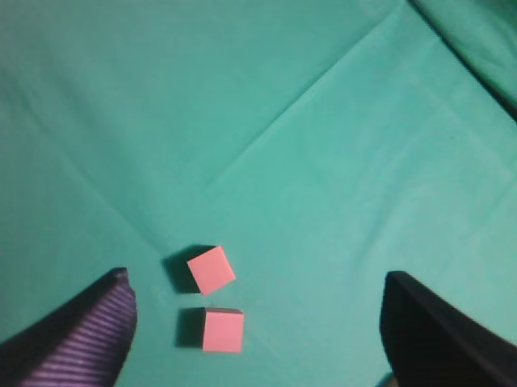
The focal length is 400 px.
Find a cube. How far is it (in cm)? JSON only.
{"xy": [211, 269], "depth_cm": 30.8}
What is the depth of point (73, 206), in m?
0.321
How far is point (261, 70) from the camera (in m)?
0.378
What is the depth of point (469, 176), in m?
0.412
